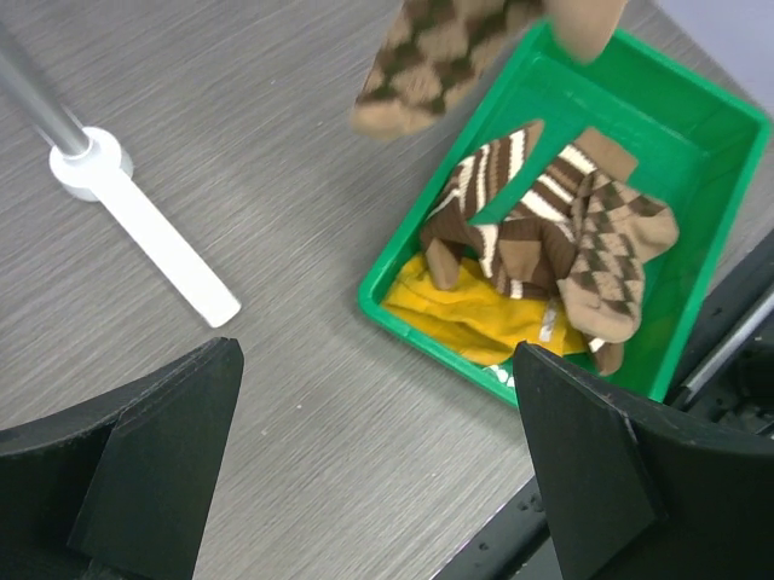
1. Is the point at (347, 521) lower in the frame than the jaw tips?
yes
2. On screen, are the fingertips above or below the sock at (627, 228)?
below
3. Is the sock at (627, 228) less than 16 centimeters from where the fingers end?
no
